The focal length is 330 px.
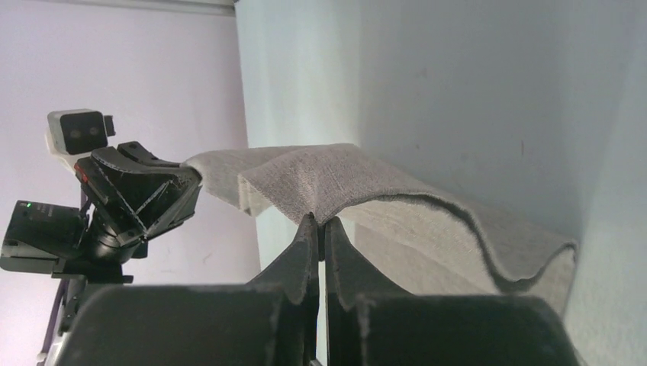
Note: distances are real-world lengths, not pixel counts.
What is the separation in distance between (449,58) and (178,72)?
634mm

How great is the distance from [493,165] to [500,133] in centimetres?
2.6

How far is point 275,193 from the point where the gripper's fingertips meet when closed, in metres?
0.03

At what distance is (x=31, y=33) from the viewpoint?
1.923ft

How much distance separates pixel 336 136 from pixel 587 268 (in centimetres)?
31.1

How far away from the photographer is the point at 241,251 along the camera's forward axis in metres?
0.91

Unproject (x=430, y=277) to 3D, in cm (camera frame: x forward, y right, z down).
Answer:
(33.8, 10.8, 9.8)

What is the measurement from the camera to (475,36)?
0.26 m

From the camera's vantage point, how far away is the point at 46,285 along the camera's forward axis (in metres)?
0.69

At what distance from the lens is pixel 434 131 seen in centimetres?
31.3

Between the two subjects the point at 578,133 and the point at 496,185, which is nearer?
the point at 578,133

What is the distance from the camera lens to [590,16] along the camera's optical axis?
19.9 centimetres

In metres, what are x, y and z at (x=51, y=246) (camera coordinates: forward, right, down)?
(0.333, -0.281, 0.065)

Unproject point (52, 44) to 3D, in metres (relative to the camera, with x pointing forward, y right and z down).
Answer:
(0.604, -0.508, -0.257)

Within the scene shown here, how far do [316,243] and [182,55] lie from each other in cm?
75.3

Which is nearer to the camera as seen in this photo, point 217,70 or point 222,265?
point 217,70

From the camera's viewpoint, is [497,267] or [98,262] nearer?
[497,267]

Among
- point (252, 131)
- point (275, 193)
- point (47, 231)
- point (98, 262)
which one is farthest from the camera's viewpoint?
point (252, 131)

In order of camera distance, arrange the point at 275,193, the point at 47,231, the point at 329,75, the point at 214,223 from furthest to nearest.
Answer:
the point at 214,223 > the point at 329,75 > the point at 47,231 > the point at 275,193

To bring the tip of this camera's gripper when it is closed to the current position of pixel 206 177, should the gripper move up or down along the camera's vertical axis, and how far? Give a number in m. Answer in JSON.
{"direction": "up", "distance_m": 0.022}

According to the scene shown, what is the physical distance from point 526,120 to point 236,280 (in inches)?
33.83

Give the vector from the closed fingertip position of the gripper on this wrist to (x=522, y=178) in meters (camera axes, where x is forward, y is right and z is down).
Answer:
(0.102, 0.152, -0.020)

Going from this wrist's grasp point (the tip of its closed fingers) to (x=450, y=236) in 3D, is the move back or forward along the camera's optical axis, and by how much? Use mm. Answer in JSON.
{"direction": "forward", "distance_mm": 139}

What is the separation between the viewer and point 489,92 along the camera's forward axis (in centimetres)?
26.1

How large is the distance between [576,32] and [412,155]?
167 mm

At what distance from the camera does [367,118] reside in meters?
0.40

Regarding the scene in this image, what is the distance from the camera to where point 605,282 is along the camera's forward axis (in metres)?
0.22
